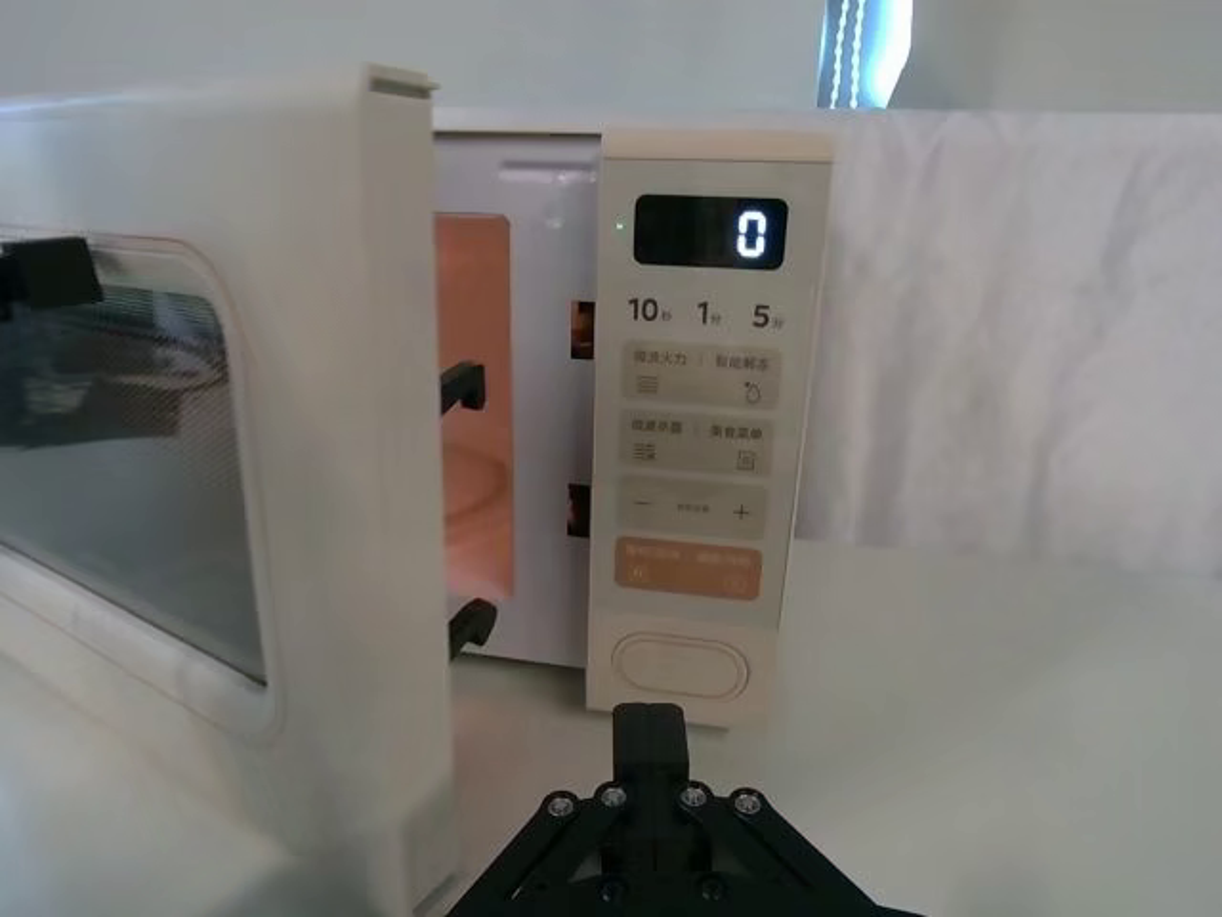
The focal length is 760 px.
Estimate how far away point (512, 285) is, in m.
0.28
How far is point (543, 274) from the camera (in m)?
0.28
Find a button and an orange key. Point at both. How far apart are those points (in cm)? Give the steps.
Button: at (684, 671), depth ≈ 31.9 cm
Orange key: at (688, 568), depth ≈ 30.3 cm
Offset in the image plane ≈ 4.6 cm
Depth offset = 31.9 - 30.3 = 1.6 cm
Distance = sqrt(offset in the image plane^2 + depth offset^2) = sqrt(4.6^2 + 1.6^2) = 4.9 cm
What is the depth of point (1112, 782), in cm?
32.1
